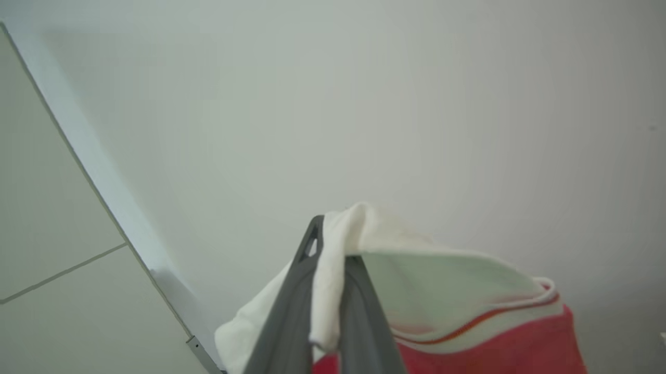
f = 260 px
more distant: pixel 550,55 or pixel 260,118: pixel 260,118
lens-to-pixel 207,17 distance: 53.3 cm
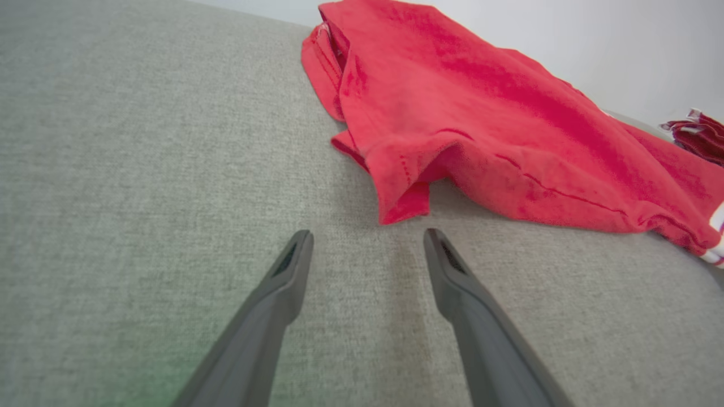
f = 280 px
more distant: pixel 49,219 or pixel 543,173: pixel 543,173
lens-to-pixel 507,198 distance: 13.5 cm
